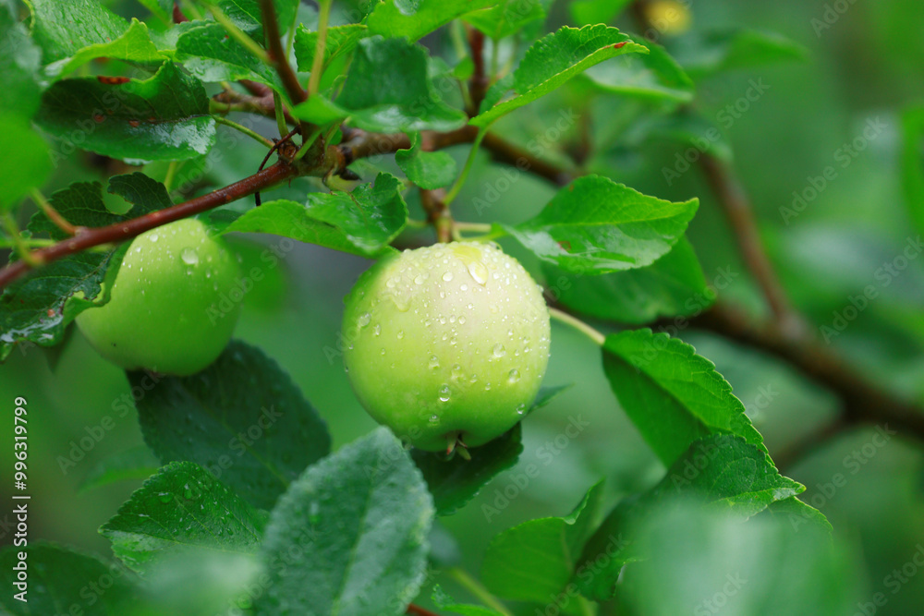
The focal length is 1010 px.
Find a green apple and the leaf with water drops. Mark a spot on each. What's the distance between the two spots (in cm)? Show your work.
Green apple: at (446, 344), depth ≈ 25.7 cm
Leaf with water drops: at (234, 422), depth ≈ 30.3 cm
Difference in the image plane ≈ 6.9 cm
Depth difference = 30.3 - 25.7 = 4.6 cm
Straight-line distance = √(difference in the image plane² + depth difference²) = √(6.9² + 4.6²) = 8.3 cm
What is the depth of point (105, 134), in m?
0.26
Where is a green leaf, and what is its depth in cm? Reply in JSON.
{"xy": [691, 482], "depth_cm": 27.0}
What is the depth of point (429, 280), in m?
0.26
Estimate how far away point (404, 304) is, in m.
0.26
